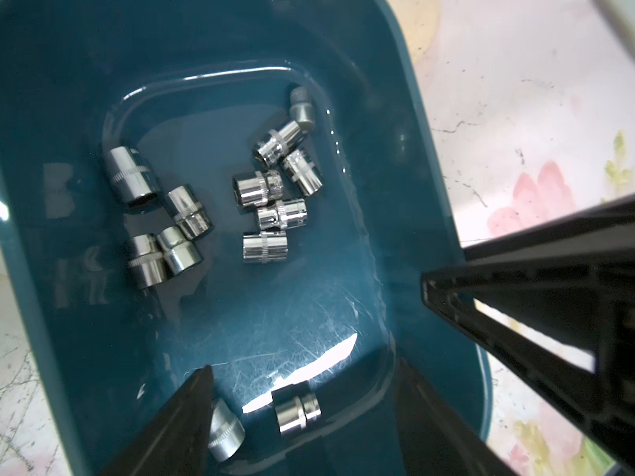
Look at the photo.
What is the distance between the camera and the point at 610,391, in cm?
8.4 centimeters
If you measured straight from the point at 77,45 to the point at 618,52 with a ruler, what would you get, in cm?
45.7 centimeters
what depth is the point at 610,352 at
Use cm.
8.4 centimeters
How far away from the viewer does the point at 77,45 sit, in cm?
10.1 centimeters
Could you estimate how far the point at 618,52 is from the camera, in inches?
11.2 inches
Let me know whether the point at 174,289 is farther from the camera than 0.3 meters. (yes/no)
no
